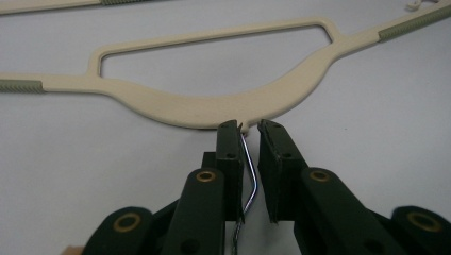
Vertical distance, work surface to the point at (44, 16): 0.0 centimeters
